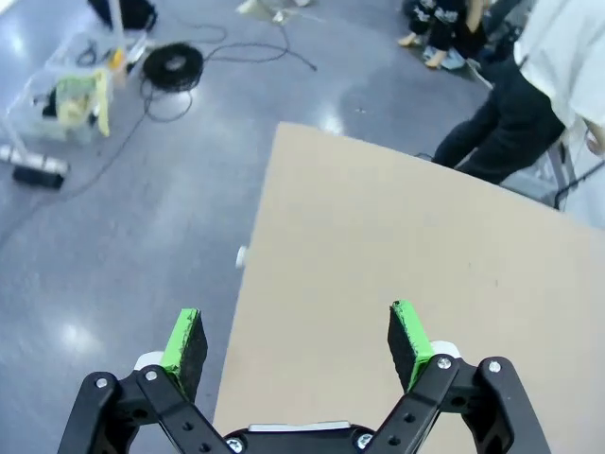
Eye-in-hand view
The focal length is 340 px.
Guess how far pixel <350, 133> is from the lens. I need it in feet. Digits only.
5.6
I'd like to know how much farther pixel <161, 269> is than pixel <285, 258> from where the camera is. I need it in feet. Digits only.
2.8
How far would I have to move to get from the wide beige wooden table located at <406, 246> to the grey floor located at <124, 218> in a straight line? I need it in feet. Digits only.
4.1
How far is the grey floor located at <124, 218> from me, looking through this camera? I need it in feet. Digits only.
4.3
The wide beige wooden table located at <406, 246> or pixel <125, 123>, which one's closer?
wide beige wooden table located at <406, 246>
Give the depth of pixel <140, 218> relative to the camera. I need it in feet. Digits only.
4.4
